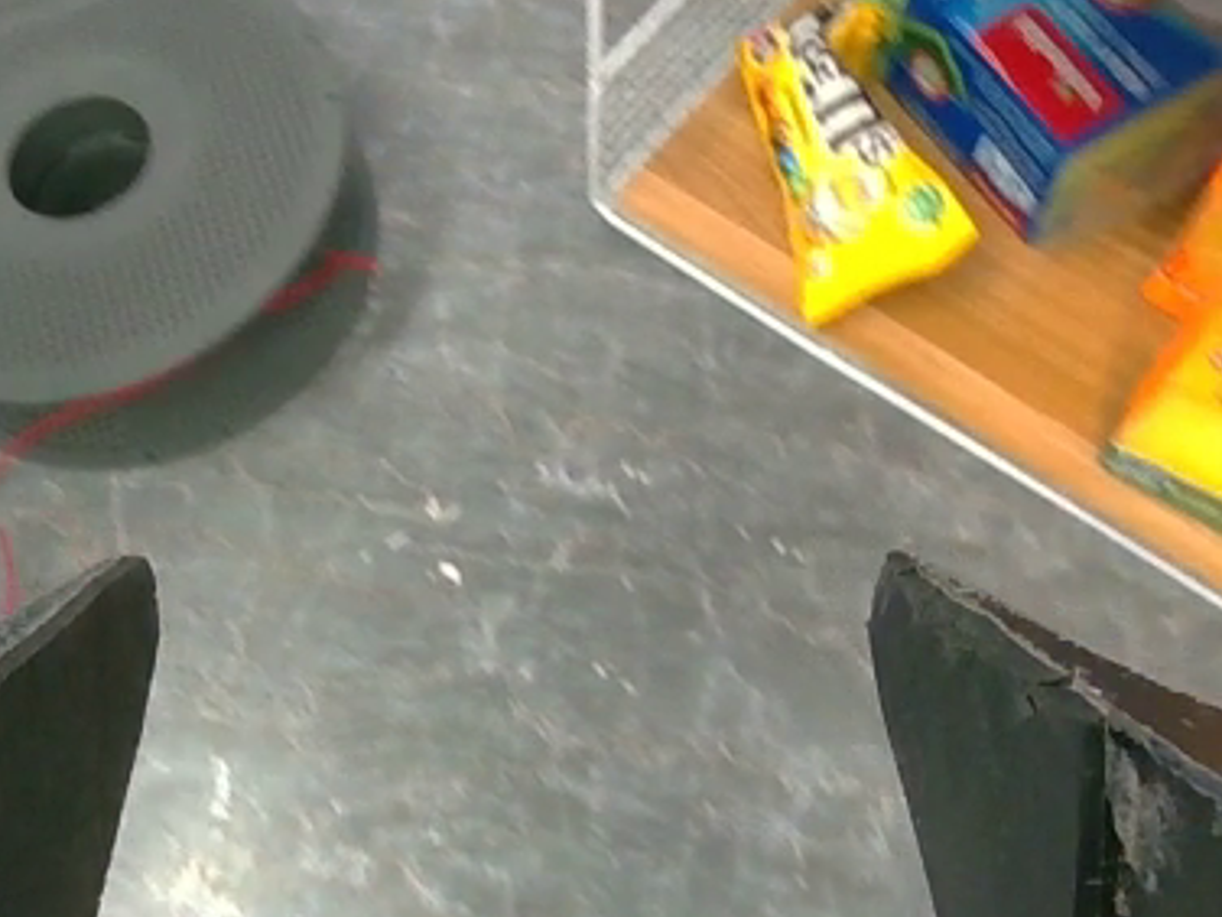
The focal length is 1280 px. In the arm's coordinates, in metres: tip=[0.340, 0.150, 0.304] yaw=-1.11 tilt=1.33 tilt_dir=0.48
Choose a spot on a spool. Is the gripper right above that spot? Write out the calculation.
Spool: pixel (73, 180)
Going straight down, the gripper lands at: (586, 881)
Offset right in the image ≈ -0.189 m
Offset up in the image ≈ 0.259 m
Image right, in the arm's axes = (cos(yaw), sin(yaw)) = (cos(-1.11), sin(-1.11)) = (0.445, -0.896)
Image up, in the arm's axes = (-sin(yaw), cos(yaw)) = (0.896, 0.445)
Move = offset right · image right + offset up · image up = -0.189 · (0.445, -0.896) + 0.259 · (0.896, 0.445) = (0.148, 0.285) m
New position = tip + move = (0.340, 0.150) + (0.148, 0.285) = (0.488, 0.435) m
Distance to move = √(0.148² + 0.285²) = 0.321 m
Lined up (within 0.02 m)? 0.321 ≥ 0.02, so no
